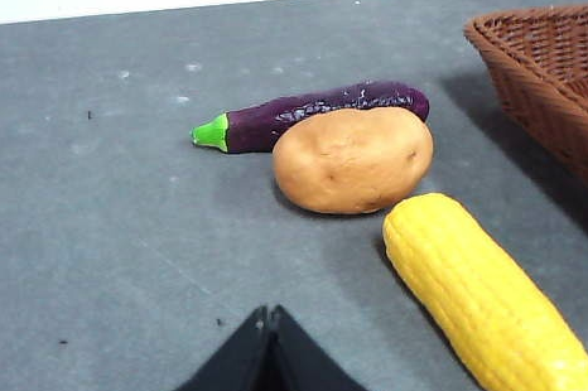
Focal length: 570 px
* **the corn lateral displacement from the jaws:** right by 0.089 metres
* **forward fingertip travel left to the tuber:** 0.186 metres
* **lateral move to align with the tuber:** right by 0.047 metres
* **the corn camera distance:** 0.232 metres
